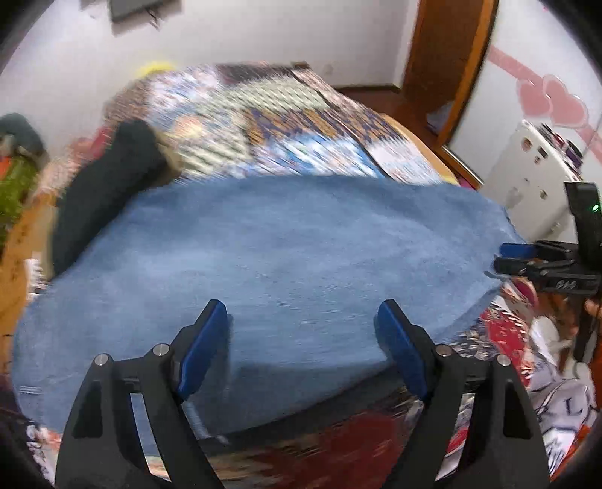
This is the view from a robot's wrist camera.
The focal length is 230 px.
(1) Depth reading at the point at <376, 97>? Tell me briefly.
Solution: Around 1707 millimetres.
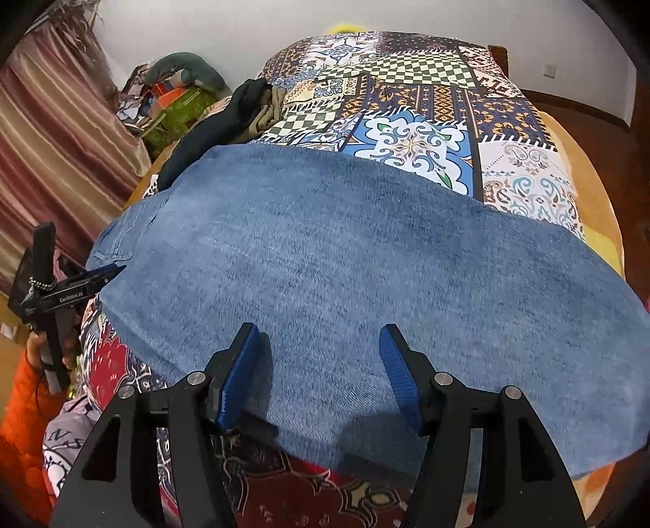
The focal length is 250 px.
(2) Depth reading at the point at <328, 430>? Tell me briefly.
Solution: Around 90 millimetres.
